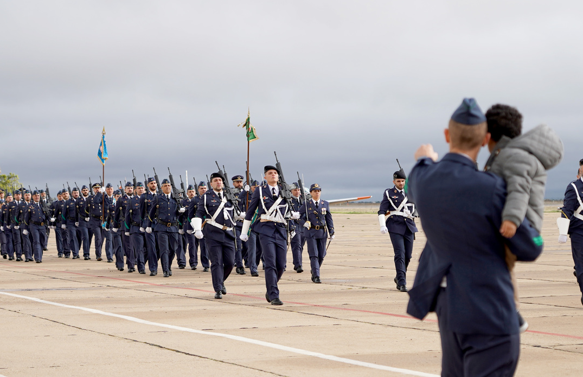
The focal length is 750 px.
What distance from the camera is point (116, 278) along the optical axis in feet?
55.5

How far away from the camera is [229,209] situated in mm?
12724

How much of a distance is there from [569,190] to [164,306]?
20.6 feet

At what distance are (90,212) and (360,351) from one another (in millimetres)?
18380

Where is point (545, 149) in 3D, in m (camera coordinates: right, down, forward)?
(1.19, -0.18, 3.48)

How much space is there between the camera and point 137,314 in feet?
34.1

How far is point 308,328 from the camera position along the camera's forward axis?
29.2ft

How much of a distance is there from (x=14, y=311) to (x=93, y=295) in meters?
2.21

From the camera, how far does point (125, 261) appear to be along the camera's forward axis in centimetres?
2333

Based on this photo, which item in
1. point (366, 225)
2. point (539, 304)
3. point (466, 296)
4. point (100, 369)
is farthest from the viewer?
point (366, 225)

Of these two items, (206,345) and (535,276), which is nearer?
(206,345)

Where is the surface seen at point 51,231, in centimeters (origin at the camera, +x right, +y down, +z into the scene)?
(-1686, 304, 5271)

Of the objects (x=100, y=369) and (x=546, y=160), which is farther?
(x=100, y=369)

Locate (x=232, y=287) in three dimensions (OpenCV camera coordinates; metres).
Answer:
(-1.12, 1.89, 14.29)

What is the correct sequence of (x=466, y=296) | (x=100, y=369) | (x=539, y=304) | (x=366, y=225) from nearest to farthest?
(x=466, y=296), (x=100, y=369), (x=539, y=304), (x=366, y=225)

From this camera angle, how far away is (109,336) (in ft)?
27.9

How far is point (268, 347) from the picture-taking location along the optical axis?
7675 millimetres

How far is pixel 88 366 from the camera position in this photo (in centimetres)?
682

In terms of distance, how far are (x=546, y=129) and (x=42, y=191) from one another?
3059 cm

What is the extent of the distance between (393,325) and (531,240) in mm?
5878

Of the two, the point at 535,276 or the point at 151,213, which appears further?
the point at 151,213

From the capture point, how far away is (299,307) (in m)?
11.0

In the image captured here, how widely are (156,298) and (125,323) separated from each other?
120 inches
